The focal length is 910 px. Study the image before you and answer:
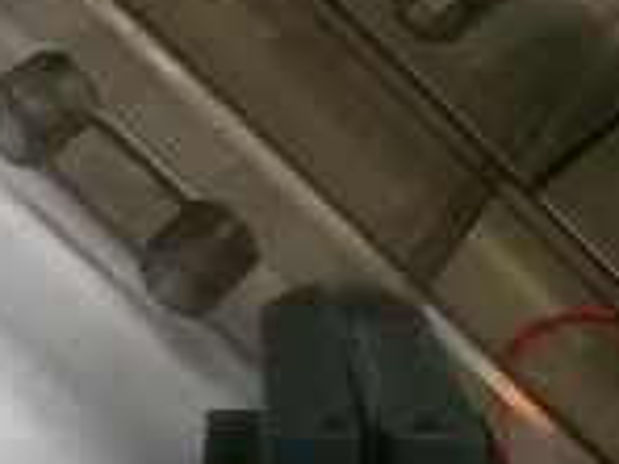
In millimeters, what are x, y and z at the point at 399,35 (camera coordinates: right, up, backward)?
(10, 22, -106)

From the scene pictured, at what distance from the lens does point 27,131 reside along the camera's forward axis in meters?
0.097

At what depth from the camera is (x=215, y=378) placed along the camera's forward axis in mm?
106

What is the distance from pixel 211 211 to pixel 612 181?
0.045 metres

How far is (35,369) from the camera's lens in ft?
0.355

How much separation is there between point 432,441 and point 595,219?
46mm

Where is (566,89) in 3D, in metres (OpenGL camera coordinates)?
(0.028, 0.015, -0.103)

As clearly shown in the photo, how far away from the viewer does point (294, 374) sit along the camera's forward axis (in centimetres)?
8.4

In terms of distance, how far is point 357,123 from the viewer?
157 millimetres

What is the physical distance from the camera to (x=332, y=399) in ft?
0.261

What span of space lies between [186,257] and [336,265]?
0.017m

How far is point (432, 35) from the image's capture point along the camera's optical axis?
0.104 meters

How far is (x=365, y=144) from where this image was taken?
0.510ft

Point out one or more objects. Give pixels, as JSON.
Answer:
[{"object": "clear bar handle", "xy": [123, 186]}]

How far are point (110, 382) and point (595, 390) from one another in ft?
0.285
